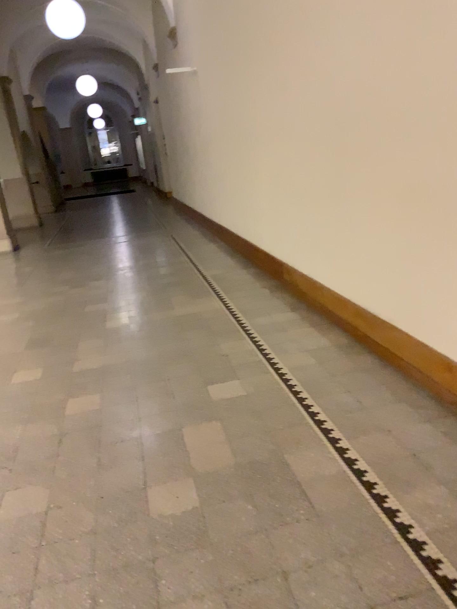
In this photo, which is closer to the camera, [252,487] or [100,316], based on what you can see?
[252,487]

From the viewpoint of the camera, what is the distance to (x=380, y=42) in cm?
253

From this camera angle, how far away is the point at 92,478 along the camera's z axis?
2191mm

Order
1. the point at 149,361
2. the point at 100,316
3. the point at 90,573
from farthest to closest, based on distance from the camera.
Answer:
the point at 100,316, the point at 149,361, the point at 90,573

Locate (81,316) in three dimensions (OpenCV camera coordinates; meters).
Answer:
(-1.29, 0.16, 4.43)

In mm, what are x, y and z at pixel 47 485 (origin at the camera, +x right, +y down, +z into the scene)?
(-778, 811, 2186)

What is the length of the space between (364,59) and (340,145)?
1.80 feet

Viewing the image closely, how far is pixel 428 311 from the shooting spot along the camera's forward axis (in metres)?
2.52

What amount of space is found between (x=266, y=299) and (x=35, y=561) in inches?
117

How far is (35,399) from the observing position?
9.83ft

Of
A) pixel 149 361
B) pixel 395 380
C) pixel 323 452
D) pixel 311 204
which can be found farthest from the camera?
pixel 311 204

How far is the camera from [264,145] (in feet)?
15.2

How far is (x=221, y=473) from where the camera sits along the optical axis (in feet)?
6.98

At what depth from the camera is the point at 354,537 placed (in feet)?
5.60

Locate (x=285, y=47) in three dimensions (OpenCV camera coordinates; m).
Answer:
(0.43, -1.87, 3.77)

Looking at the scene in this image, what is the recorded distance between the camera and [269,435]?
7.76ft

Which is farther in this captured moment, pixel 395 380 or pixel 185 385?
pixel 185 385

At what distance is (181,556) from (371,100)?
2365mm

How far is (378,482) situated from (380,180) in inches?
62.6

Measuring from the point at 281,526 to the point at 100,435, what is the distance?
111 cm

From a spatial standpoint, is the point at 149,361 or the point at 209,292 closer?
the point at 149,361

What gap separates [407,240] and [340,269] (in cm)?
91

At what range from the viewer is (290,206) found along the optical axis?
4242 mm
